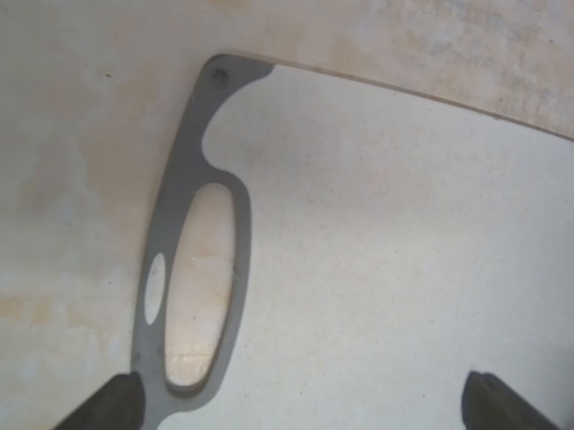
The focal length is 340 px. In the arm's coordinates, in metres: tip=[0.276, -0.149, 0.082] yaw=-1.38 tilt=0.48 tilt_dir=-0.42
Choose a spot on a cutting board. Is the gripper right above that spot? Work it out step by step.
Cutting board: pixel (447, 243)
Where the gripper would land: (249, 288)
Error right in the image: about 0.105 m
Error up in the image: about 0.013 m
Image right, in the arm's axes = (cos(yaw), sin(yaw)) = (cos(-1.38), sin(-1.38)) = (0.190, -0.982)
Image up, in the arm's axes = (-sin(yaw), cos(yaw)) = (0.982, 0.190)
Move = error right * image right + error up * image up = 0.105 * (0.190, -0.982) + 0.013 * (0.982, 0.190) = (0.033, -0.101) m
Goal = tip + move = (0.276, -0.149) + (0.033, -0.101) = (0.309, -0.250) m
Distance to move = sqrt(0.033^2 + (-0.101)^2) = 0.106 m
Lined up (within 0.02 m)? 0.106 >= 0.02, so no
